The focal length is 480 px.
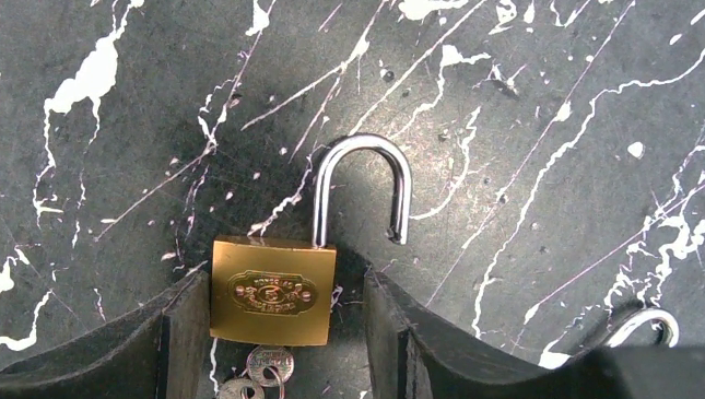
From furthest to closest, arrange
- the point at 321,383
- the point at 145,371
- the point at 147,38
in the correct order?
the point at 321,383, the point at 147,38, the point at 145,371

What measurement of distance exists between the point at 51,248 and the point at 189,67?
0.072 meters

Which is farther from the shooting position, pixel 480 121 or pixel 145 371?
pixel 480 121

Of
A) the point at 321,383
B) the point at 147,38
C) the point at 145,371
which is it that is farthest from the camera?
the point at 321,383

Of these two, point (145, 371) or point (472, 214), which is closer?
point (145, 371)

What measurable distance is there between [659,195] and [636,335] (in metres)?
0.048

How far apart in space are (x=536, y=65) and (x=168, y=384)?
0.134m

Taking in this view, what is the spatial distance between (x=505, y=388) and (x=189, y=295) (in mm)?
90

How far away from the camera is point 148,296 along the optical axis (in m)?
0.147

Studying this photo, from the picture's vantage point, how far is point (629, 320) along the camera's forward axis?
6.38 inches

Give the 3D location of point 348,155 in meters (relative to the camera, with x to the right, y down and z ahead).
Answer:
(-0.002, -0.013, 0.147)

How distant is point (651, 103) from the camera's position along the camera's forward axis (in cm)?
15.6

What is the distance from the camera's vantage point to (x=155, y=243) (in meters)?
0.144

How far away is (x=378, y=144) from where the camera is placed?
0.146 m

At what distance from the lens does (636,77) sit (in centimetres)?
15.4

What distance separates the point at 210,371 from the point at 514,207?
11.3cm

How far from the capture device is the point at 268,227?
14.8 cm

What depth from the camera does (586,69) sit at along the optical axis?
5.97 inches

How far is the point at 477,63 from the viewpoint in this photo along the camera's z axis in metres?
0.148

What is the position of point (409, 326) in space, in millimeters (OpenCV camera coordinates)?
(11, 25, 95)

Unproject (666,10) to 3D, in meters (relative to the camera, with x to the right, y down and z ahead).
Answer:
(0.093, -0.056, 0.152)

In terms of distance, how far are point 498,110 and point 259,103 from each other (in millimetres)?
73

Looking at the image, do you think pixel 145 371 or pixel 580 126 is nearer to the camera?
pixel 145 371
